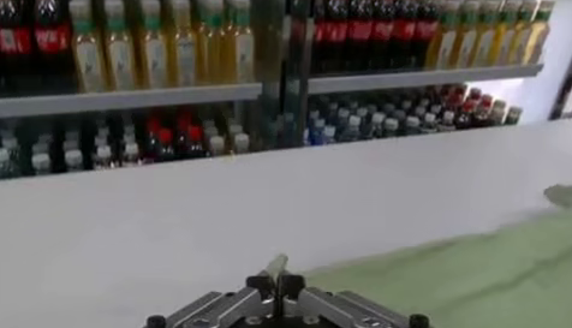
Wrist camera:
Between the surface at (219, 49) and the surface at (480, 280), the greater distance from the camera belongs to the surface at (219, 49).
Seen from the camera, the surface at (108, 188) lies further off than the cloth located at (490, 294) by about 0.08 metres.
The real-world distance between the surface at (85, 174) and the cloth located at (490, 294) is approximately 0.40 metres.
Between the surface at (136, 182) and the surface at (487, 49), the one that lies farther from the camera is the surface at (487, 49).
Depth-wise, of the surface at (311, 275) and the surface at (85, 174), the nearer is the surface at (311, 275).
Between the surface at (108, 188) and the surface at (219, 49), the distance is 0.64 metres.
